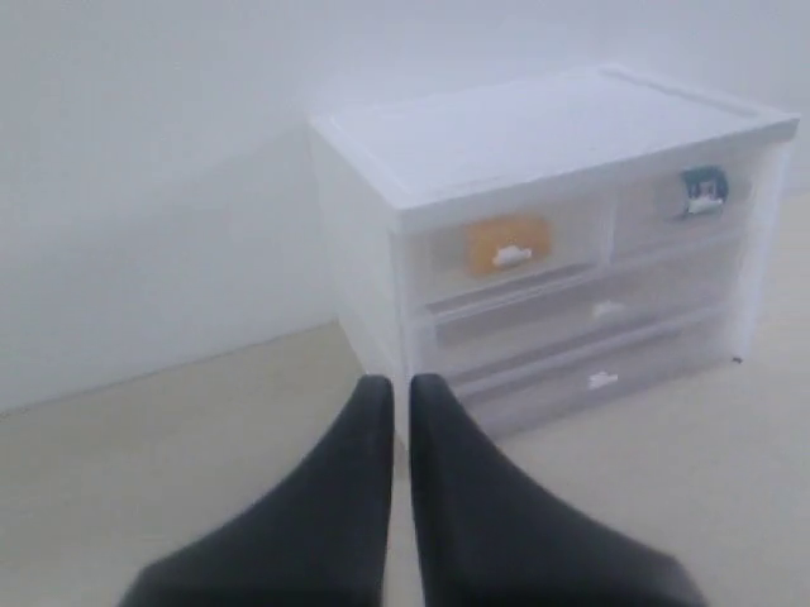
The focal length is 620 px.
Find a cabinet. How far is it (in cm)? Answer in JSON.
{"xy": [557, 127], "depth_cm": 51.6}
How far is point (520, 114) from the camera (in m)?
0.555
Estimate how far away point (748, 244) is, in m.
0.549
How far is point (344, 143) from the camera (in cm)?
52.4
